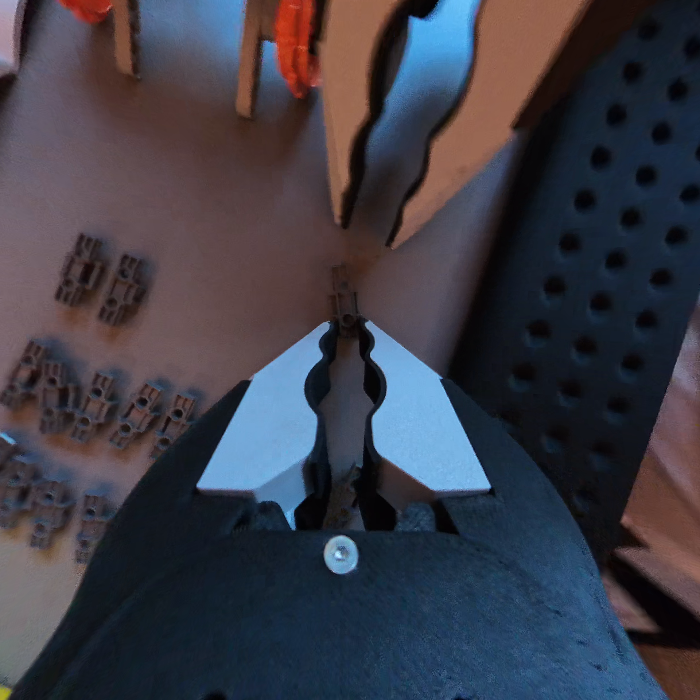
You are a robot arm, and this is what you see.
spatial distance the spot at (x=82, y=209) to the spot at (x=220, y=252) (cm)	8
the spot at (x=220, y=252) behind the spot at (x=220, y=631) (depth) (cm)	12
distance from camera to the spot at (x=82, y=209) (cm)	16
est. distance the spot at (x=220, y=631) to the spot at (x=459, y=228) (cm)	18
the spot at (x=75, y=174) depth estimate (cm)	16
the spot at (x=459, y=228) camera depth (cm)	16
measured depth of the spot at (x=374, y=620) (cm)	4
